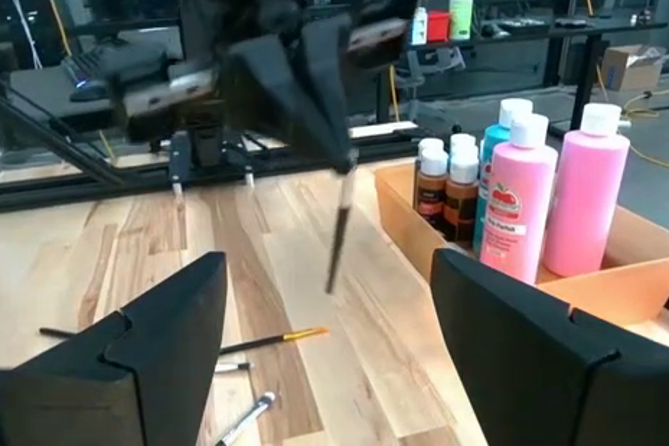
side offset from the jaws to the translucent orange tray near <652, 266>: right: 26.5 centimetres
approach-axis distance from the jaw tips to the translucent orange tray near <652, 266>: 21.6 centimetres
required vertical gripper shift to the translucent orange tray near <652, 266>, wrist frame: down: 12.7 centimetres
